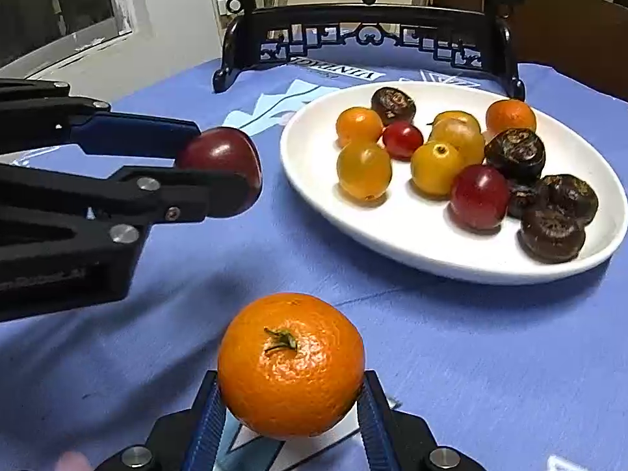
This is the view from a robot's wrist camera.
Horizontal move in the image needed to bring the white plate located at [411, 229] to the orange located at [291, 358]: left.
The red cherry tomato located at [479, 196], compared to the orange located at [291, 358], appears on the right side in the image.
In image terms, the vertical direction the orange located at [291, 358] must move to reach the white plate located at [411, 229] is up.
